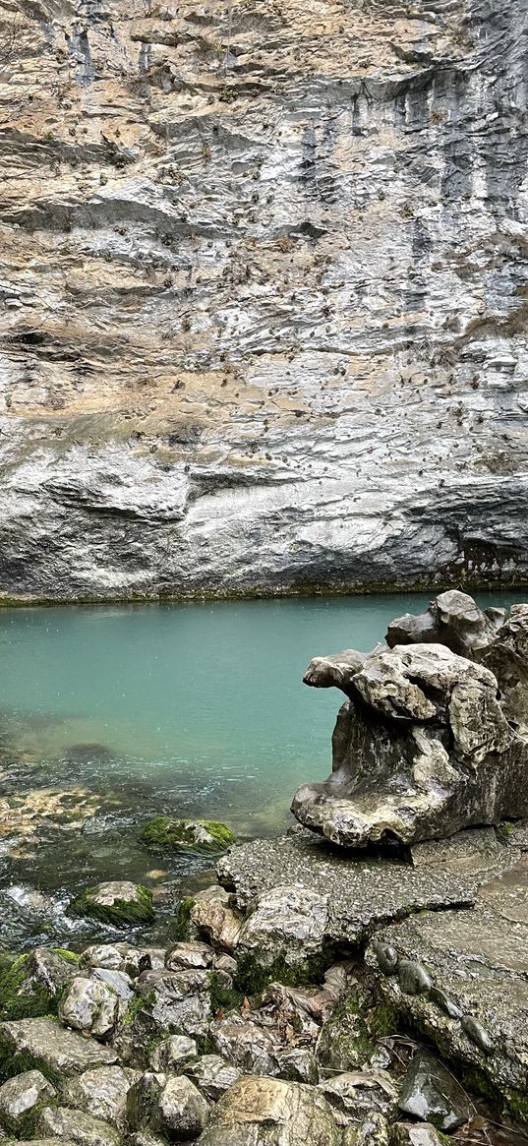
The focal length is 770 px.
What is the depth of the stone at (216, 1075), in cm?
430.9
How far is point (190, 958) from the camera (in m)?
5.752
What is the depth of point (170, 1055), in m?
4.574
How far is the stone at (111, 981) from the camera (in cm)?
549.6
